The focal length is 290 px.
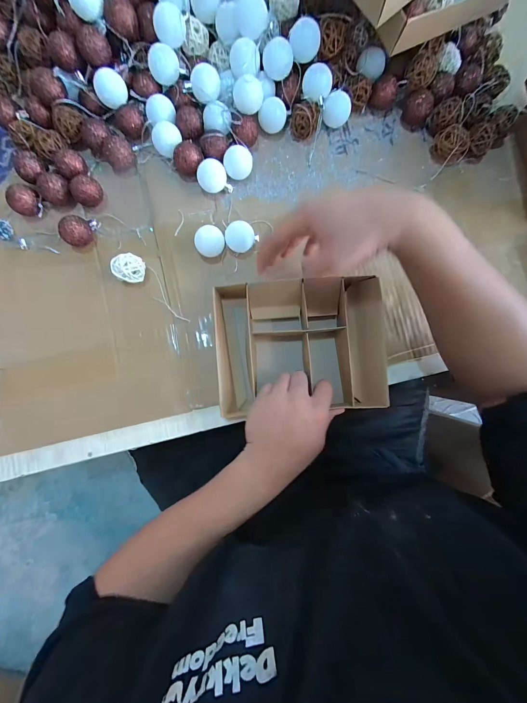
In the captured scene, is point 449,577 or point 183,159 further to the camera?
point 183,159

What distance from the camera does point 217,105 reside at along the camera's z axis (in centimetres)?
37.8

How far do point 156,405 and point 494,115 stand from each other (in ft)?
1.997

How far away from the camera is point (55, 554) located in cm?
106.6

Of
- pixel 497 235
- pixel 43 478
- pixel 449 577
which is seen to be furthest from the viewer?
pixel 43 478

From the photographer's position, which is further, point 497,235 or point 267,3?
point 497,235

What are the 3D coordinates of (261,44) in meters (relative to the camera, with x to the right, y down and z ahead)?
(-0.002, -0.384, 0.359)

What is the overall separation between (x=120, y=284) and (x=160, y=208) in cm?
12.1

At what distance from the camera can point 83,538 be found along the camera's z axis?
1073 millimetres

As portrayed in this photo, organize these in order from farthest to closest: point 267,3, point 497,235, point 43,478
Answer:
point 43,478 > point 497,235 > point 267,3

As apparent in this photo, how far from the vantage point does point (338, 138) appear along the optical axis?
1.365ft

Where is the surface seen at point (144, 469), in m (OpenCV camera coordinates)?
(-0.227, 0.226, 0.550)

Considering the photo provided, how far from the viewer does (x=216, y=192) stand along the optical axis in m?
0.399

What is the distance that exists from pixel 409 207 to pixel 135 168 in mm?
372

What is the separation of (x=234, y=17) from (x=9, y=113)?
316 millimetres

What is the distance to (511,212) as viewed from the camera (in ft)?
1.356

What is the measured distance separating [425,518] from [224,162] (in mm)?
474

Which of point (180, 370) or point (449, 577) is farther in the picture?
point (180, 370)

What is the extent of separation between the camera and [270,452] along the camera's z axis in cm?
31.2

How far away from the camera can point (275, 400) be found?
1.045ft

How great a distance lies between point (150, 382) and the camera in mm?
395

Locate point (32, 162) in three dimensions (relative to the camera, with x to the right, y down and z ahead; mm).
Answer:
(-303, -247, 377)

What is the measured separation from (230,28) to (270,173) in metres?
0.172
